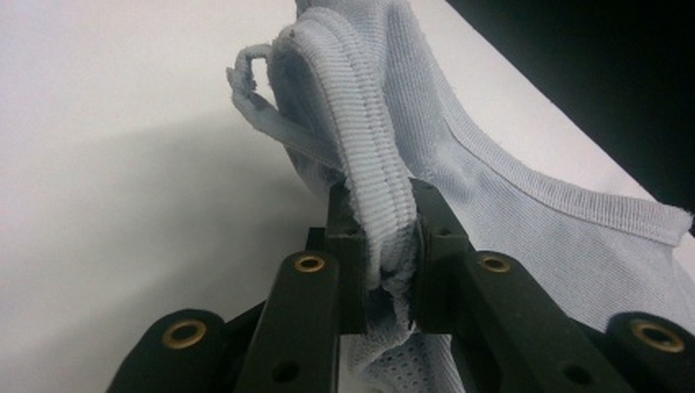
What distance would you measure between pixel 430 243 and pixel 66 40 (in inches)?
9.28

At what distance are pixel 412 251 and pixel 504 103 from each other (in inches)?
12.50

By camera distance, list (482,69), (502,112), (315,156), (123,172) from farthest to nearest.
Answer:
(482,69)
(502,112)
(123,172)
(315,156)

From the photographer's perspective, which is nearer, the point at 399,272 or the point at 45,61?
the point at 399,272

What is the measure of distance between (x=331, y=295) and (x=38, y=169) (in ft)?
0.551

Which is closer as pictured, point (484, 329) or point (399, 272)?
point (484, 329)

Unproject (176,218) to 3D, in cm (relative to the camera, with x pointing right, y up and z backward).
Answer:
(-8.2, -1.0, -17.1)

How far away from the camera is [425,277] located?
0.267ft

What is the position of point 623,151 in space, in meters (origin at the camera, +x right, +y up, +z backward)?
(0.360, 0.060, -0.460)

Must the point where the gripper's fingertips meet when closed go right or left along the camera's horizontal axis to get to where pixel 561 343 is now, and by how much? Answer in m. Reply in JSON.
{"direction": "right", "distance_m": 0.022}

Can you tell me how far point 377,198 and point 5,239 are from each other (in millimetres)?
153

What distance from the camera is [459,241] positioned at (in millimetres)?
80

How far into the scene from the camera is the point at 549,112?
15.17 inches

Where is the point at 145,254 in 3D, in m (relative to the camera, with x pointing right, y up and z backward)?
(-0.090, -0.025, -0.157)

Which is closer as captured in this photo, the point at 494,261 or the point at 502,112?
the point at 494,261

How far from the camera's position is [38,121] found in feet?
0.557

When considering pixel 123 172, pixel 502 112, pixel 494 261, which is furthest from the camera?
pixel 502 112

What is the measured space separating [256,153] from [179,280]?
3.32 inches

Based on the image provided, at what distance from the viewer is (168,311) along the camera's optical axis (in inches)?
5.86

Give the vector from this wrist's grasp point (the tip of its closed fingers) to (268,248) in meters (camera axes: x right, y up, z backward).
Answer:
(-0.050, -0.018, -0.067)

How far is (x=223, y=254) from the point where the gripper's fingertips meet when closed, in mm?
92

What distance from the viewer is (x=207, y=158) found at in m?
0.194

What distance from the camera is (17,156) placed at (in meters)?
0.158

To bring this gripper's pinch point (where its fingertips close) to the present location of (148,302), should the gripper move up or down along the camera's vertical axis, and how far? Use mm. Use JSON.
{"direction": "down", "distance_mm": 36}

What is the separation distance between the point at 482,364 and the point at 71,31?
0.863ft

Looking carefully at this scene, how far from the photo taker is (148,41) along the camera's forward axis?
0.222 metres

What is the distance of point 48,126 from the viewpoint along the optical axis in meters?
0.170
